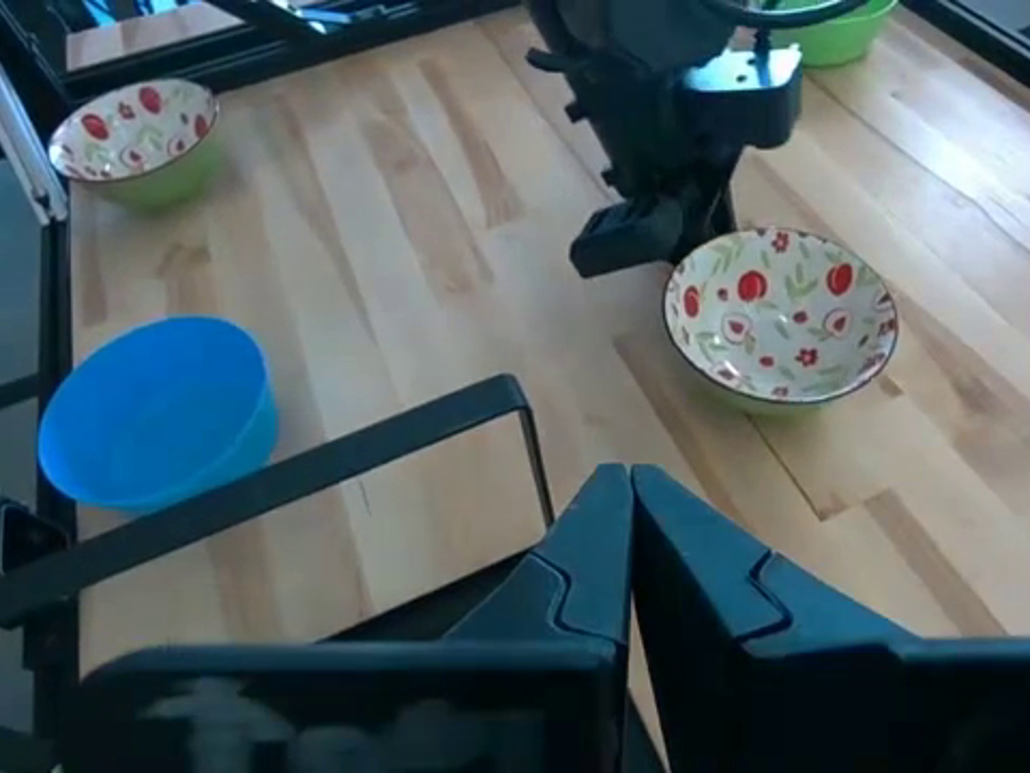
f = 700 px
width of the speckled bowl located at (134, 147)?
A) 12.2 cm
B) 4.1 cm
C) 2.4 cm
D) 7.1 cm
A)
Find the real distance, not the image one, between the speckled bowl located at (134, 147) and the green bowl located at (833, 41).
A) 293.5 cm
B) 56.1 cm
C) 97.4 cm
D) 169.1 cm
B)
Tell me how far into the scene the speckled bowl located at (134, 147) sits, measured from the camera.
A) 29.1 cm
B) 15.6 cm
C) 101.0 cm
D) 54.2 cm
D)
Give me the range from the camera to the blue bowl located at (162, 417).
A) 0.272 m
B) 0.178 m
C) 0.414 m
C)
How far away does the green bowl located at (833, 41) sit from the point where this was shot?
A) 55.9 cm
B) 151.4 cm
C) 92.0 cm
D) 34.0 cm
A)
